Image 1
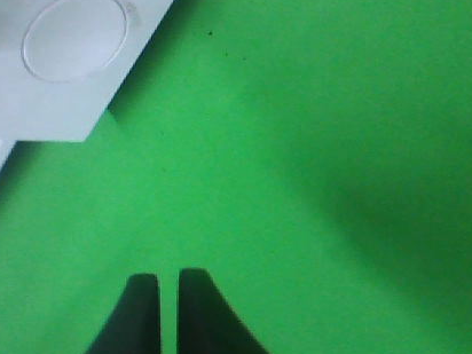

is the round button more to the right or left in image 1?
Left
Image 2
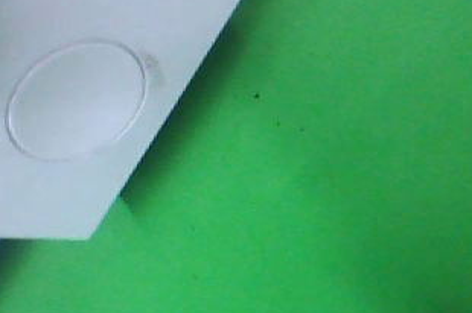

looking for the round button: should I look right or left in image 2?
Left
